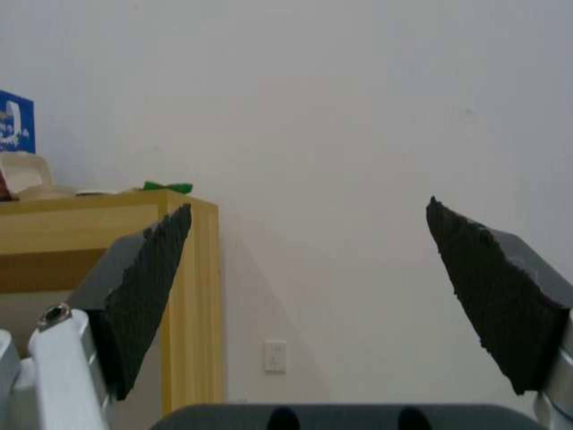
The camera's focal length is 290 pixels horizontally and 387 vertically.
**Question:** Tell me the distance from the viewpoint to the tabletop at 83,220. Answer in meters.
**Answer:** 0.695 meters or so.

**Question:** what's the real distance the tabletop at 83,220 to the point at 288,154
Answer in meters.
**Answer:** The distance is about 0.692 meters.

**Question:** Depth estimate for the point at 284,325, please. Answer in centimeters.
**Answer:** Depth: 114.6 centimeters.

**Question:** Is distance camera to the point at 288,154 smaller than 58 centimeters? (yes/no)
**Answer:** No.

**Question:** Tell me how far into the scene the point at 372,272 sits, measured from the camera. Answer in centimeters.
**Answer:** The depth is 112.7 centimeters.

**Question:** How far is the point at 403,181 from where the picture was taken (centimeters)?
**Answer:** About 112.1 centimeters from the camera.

